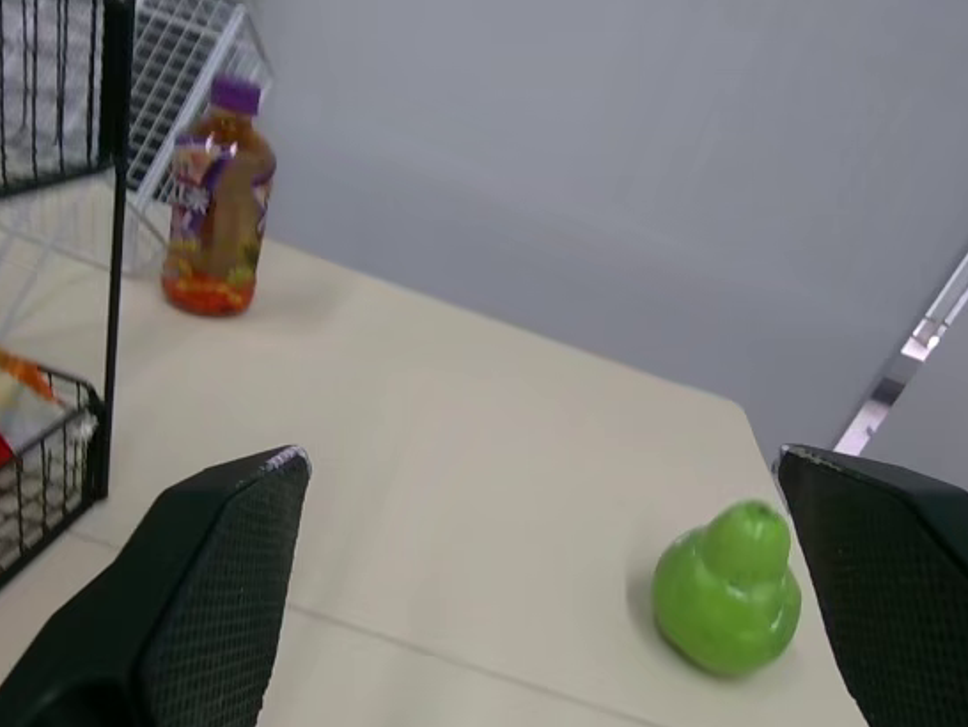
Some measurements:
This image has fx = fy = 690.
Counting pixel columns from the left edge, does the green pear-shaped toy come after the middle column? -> yes
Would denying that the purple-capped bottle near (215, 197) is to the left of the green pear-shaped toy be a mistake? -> yes
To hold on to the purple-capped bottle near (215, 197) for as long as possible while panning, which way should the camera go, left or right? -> left
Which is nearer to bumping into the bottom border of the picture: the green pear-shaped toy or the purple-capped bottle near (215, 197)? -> the green pear-shaped toy
